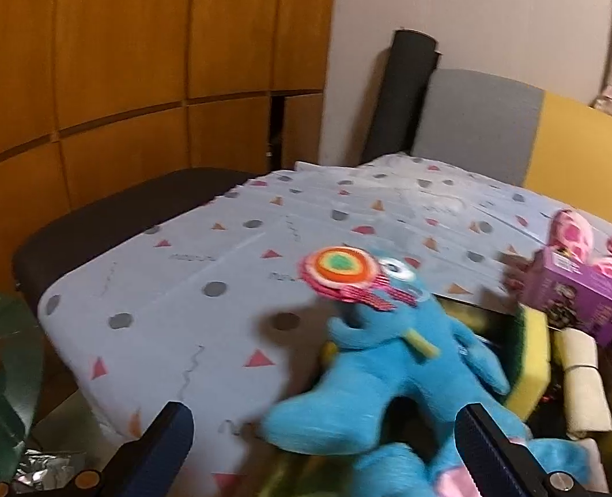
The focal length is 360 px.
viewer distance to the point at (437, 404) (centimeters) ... 20
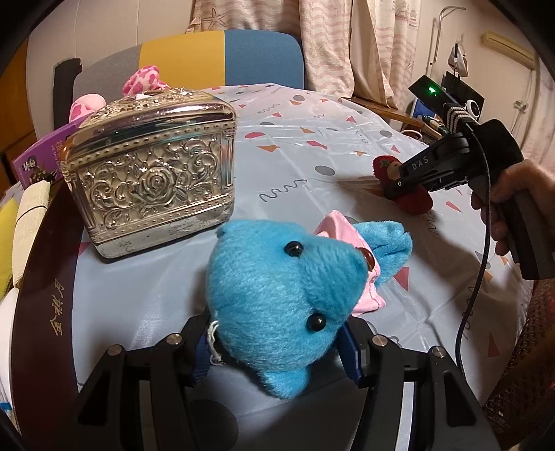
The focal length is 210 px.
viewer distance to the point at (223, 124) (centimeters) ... 11
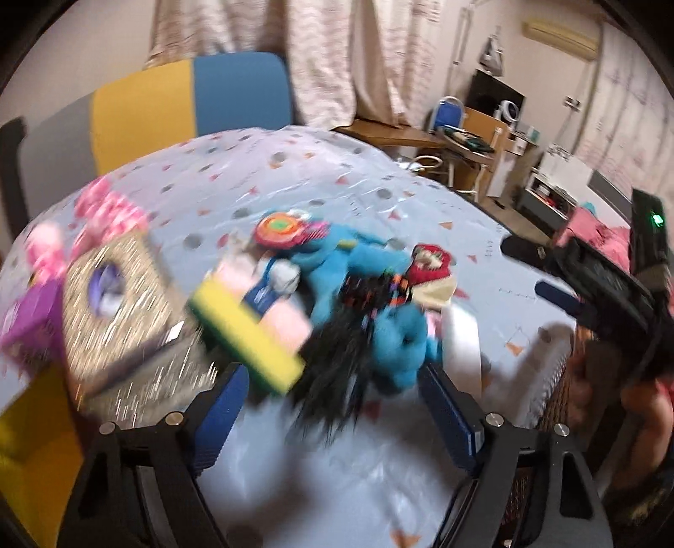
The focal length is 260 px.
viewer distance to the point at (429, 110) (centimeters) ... 141
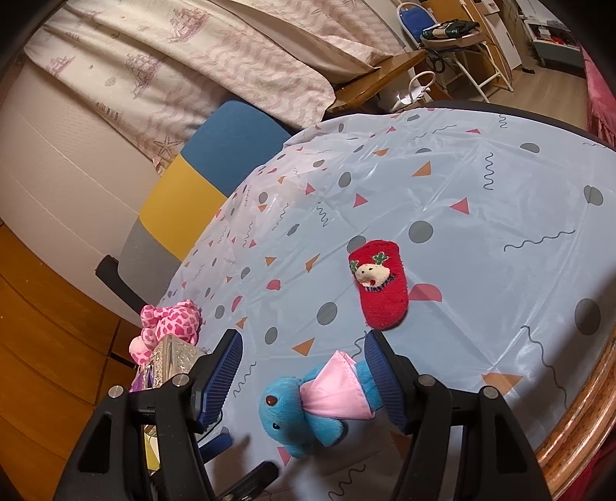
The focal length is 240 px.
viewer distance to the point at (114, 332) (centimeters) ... 122
